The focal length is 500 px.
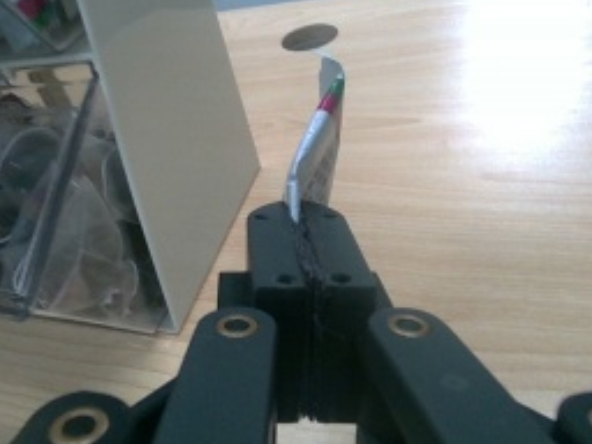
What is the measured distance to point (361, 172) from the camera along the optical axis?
0.970ft

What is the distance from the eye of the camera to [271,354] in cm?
6.5

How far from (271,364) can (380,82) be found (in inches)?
12.89

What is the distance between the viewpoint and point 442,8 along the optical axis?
1.385ft

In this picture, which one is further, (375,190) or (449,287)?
(375,190)

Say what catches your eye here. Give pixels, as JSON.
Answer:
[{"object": "small sachet", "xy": [315, 146]}]

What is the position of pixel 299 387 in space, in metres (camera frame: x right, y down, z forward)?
(0.000, 0.027, 0.083)

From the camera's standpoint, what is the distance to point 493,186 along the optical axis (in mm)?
269

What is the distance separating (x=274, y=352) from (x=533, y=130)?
27.2 cm

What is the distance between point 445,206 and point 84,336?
0.195 meters

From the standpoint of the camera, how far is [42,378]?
233mm

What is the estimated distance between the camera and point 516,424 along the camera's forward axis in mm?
55

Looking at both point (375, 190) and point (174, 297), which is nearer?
point (174, 297)

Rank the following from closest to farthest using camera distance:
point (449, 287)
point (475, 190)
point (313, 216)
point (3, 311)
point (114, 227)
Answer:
point (313, 216) → point (3, 311) → point (114, 227) → point (449, 287) → point (475, 190)

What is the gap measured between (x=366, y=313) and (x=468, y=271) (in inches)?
6.57

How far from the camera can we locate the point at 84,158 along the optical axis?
196mm

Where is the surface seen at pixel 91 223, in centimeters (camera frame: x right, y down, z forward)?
(-8.1, 0.0, 19.3)

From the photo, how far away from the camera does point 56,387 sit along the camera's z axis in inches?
9.00
